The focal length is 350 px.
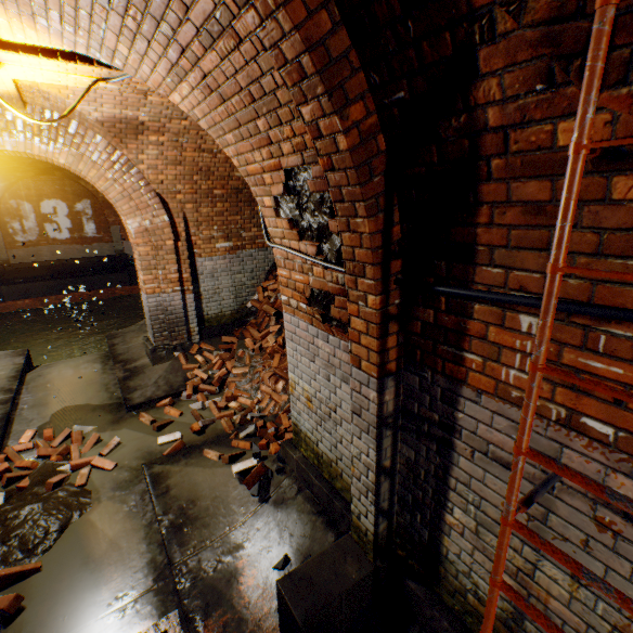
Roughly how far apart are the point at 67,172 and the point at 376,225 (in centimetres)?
1874

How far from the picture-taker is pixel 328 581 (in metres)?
2.51

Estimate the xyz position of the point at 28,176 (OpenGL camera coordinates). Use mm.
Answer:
(-13359, 6503, -15856)

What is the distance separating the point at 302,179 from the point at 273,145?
0.34 metres

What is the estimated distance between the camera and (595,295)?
50.5 inches

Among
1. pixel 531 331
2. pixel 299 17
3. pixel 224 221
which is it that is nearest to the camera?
pixel 299 17

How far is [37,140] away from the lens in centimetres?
535

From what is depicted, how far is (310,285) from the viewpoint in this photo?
2.90 metres

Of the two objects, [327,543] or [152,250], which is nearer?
[327,543]

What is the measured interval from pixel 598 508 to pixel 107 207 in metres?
21.7

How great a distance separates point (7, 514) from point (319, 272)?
440 cm

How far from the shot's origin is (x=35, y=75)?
3781 mm

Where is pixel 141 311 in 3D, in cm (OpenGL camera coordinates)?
(-950, 26, -1862)

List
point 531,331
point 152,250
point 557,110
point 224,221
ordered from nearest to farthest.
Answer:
point 557,110
point 531,331
point 152,250
point 224,221

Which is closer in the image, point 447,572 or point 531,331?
point 531,331

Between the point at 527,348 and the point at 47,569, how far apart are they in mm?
4594

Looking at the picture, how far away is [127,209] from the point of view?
247 inches

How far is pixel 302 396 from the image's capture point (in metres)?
3.53

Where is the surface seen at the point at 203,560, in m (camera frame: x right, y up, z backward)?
(-1.07, -2.30, -3.25)

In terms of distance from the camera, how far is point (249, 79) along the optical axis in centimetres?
214

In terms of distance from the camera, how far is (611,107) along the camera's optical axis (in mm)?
1030

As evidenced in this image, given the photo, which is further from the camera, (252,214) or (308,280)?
(252,214)

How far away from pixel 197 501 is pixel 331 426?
6.43 feet
